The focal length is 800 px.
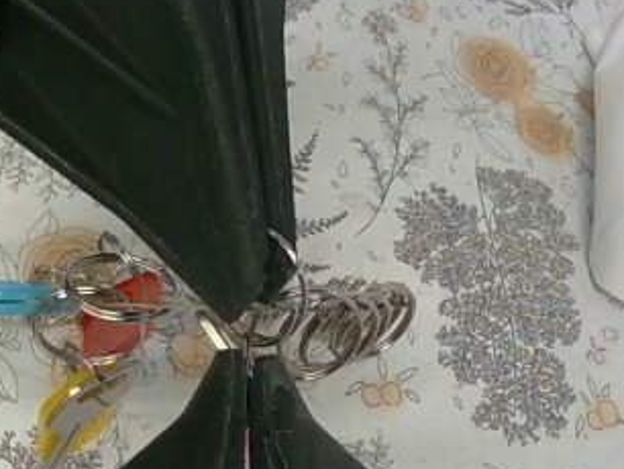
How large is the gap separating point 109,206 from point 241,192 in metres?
0.029

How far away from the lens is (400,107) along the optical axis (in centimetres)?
38.6

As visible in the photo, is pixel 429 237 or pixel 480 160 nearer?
pixel 429 237

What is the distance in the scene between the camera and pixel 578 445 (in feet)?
1.072

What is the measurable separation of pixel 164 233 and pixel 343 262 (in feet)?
0.659

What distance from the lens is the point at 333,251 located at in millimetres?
340

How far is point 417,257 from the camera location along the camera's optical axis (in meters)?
0.349

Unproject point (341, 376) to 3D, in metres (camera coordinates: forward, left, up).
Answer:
(0.314, -0.011, -0.056)

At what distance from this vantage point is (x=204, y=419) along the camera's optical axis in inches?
4.20

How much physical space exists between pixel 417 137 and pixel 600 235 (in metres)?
0.092

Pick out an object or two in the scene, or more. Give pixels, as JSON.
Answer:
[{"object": "small red-headed key", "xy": [111, 333]}, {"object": "thin coiled-wire metal keyring", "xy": [341, 325]}]

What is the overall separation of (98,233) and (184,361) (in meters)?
0.063

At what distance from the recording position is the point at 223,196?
0.132m

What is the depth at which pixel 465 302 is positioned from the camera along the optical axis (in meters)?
0.344

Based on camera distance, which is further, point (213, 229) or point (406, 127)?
point (406, 127)

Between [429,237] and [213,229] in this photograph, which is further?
[429,237]

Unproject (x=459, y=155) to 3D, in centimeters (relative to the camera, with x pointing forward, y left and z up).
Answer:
(38.1, -6.8, 3.6)

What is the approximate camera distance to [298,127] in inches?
14.37
